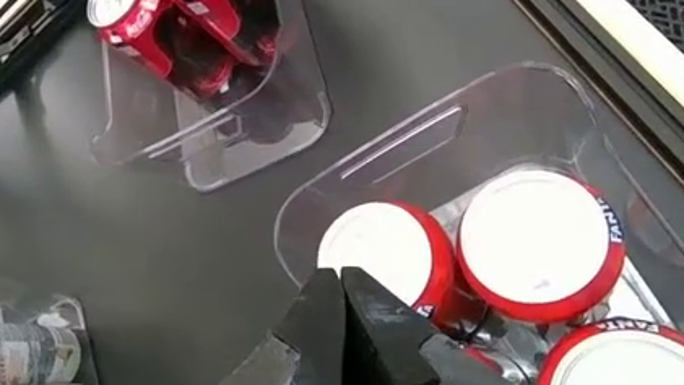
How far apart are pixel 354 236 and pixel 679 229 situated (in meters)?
0.19

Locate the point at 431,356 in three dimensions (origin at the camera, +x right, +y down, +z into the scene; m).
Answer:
(0.011, 0.021, 0.070)

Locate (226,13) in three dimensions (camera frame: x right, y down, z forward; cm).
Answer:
(-8.7, -13.5, 39.3)

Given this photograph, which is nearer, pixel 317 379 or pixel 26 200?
pixel 317 379

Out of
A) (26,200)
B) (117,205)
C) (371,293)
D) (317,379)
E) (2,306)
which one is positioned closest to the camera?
(317,379)

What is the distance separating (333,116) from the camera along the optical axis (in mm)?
431

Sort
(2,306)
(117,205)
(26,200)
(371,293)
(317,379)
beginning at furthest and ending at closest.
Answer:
(26,200)
(117,205)
(2,306)
(371,293)
(317,379)

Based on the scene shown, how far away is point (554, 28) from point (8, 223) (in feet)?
1.89

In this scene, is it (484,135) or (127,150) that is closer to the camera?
(484,135)

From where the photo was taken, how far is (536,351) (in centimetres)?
31.7

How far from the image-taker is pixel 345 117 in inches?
16.79

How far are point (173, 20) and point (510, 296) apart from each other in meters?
0.32

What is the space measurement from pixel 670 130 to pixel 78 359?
478mm

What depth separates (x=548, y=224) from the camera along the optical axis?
0.709 ft

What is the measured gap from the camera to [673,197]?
1.039 feet

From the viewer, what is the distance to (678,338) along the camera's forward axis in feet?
0.65

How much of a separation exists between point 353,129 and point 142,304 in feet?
0.79

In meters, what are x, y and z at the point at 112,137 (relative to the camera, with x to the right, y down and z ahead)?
(-0.242, -0.058, 0.535)

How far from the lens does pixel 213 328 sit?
0.41 metres

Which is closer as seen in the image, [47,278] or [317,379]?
[317,379]

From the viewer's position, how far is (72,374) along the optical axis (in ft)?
1.44

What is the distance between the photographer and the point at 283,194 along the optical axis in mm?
428

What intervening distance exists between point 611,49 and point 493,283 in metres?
0.20
